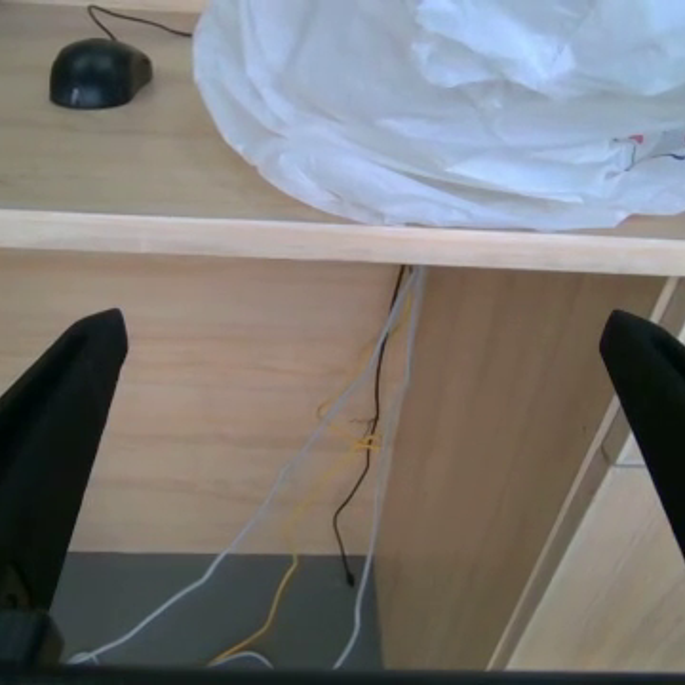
Tell me how far it is between the shopping bag at (495, 96) and the mouse at (101, 71). Between the shopping bag at (495, 96) and the mouse at (101, 71), the distance is 267 millimetres.
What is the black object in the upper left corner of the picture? A computer mouse.
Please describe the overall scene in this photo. The photo shows a light wooden desk with a black computer mouse and a crumpled white plastic bag on top. White, yellow and black cables hang down beneath the desk in front of wooden panels, towards a grey floor. Two dark gripper fingers extend into view from the left and right sides.
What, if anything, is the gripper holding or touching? Nothing; the gripper is empty.
closest to cam between the shopping bag at (495, 96) and the mouse at (101, 71)? The shopping bag at (495, 96) and the mouse at (101, 71) differ in depth, and the closer of them is the shopping bag.
How wide should I open the fingers to get around the mouse at (101, 71)? The real width of the mouse at (101, 71) is roughly 65 millimetres.
